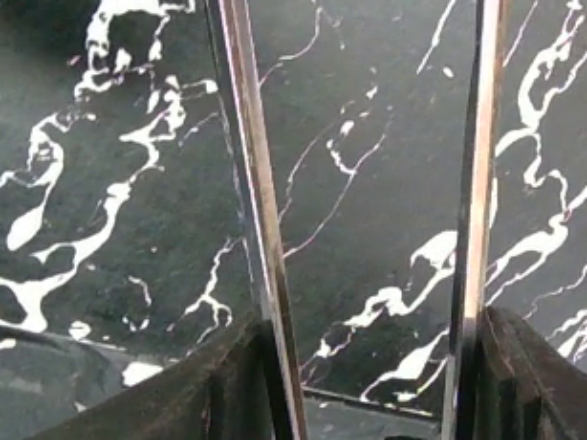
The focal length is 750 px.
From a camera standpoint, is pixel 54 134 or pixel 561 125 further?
pixel 561 125

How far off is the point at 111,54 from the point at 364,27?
0.069m

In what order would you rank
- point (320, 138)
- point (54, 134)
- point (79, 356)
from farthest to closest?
point (79, 356) → point (320, 138) → point (54, 134)

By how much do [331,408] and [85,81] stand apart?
0.174 metres

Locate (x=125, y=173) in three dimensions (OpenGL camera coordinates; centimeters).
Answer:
(-4.6, 1.3, -22.3)

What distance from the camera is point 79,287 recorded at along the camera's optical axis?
0.242 meters

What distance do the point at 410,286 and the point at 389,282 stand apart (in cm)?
1.0

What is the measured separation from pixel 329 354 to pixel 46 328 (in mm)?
103

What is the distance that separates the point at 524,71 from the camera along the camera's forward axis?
0.242 metres

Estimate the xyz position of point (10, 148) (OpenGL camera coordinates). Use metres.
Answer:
(-0.072, 0.018, -0.209)

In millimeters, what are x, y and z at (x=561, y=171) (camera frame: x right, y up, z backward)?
(101, 19, -274)

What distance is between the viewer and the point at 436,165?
0.254 metres

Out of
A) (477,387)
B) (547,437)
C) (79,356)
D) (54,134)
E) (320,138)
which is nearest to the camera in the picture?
(547,437)

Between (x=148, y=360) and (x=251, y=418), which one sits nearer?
(x=251, y=418)

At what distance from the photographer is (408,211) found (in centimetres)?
26.3

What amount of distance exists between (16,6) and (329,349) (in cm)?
16.3

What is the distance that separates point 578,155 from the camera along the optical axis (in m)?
0.272

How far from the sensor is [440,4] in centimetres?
21.9

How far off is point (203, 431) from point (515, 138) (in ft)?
0.635

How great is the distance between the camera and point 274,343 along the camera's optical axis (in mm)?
129

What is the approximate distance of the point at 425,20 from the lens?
0.725 feet

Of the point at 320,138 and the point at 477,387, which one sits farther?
the point at 320,138

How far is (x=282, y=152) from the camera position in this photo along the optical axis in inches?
9.19
